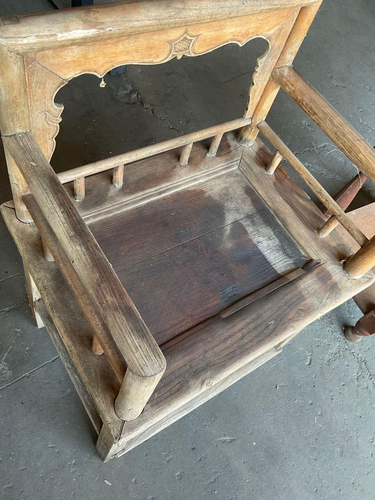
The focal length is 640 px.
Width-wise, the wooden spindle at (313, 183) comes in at 0.02m.
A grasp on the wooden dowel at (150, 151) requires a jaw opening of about 0.02m.
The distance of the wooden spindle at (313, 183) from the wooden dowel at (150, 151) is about 0.35m.
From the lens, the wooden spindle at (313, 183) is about 1.35m away.
